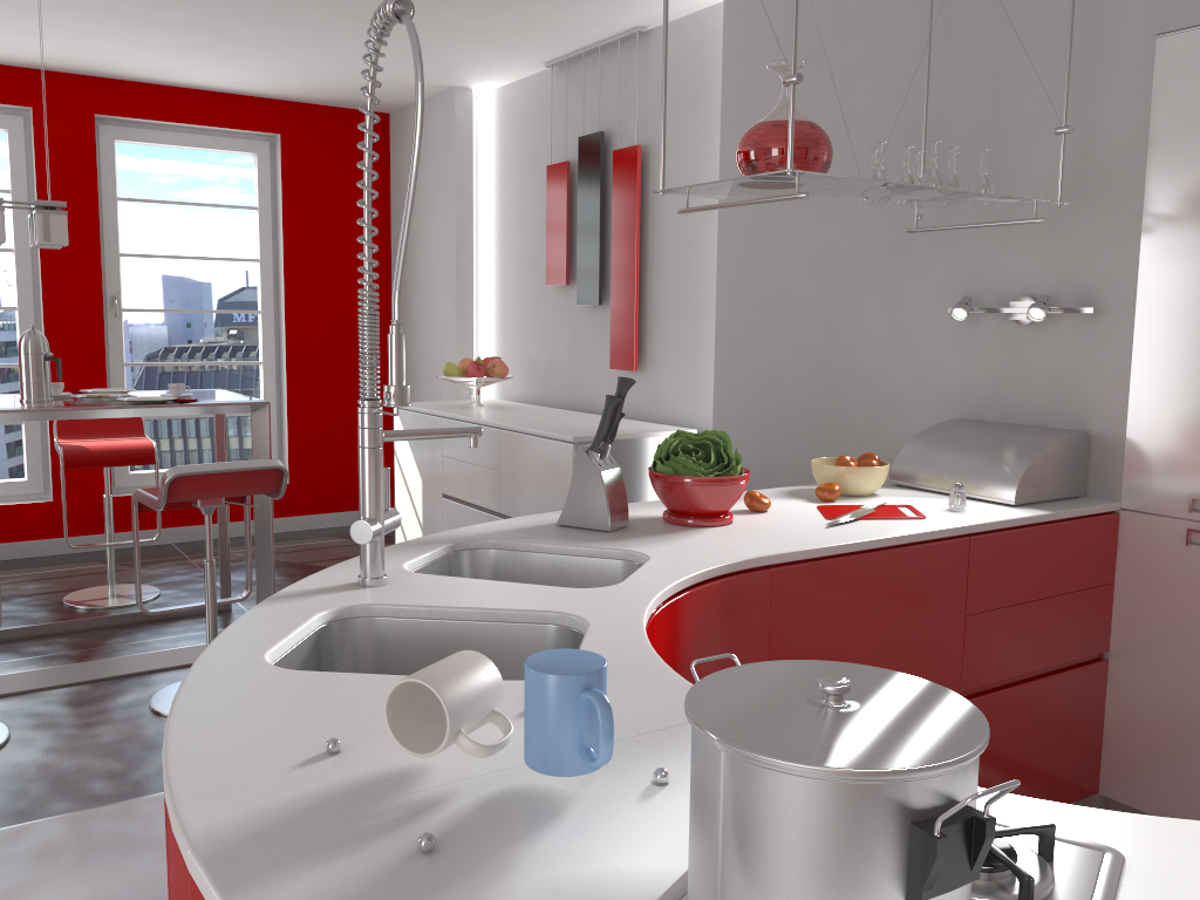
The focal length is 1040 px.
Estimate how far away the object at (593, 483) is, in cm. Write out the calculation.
Edges: (587, 447), (587, 529)
True size ≈ 17.8 cm
Size in pixels = 529 - 447 = 82 px
Distance = focal length × true size / size in pixels = 1040 × 17.8 / 82 = 225.8 cm
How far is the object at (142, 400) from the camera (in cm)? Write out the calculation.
Edges: (118, 400), (174, 398)
True size ≈ 20.9 cm
Size in pixels = √((174 - 118)² + (400 - 398)²) = 56 px
Distance = focal length × true size / size in pixels = 1040 × 20.9 / 56 = 388.1 cm
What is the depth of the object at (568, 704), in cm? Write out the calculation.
Edges: (568, 648), (568, 776)
True size ≈ 12.4 cm
Size in pixels = 776 - 648 = 128 px
Distance = focal length × true size / size in pixels = 1040 × 12.4 / 128 = 100.8 cm
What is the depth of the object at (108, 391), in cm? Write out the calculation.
Edges: (77, 391), (132, 391)
True size ≈ 22.7 cm
Size in pixels = 132 - 77 = 55 px
Distance = focal length × true size / size in pixels = 1040 × 22.7 / 55 = 429.2 cm
